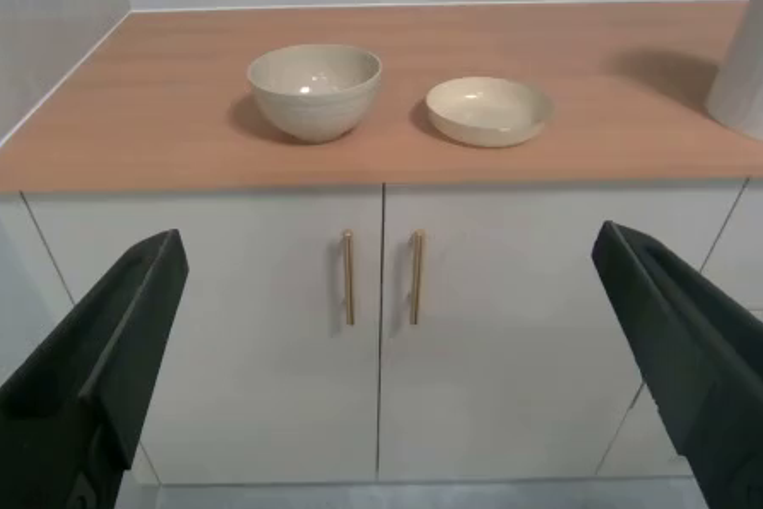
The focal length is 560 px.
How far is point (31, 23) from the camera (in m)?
0.67
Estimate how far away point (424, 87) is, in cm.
70.0
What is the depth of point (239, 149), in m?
0.57
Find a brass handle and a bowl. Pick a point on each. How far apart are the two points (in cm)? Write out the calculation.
Brass handle: at (419, 234), depth ≈ 60.9 cm
Bowl: at (331, 103), depth ≈ 53.2 cm
Difference in the image plane ≈ 15.3 cm
Depth difference = 60.9 − 53.2 = 7.7 cm
Straight-line distance = √(difference in the image plane² + depth difference²) = √(15.3² + 7.7²) = 17.1 cm
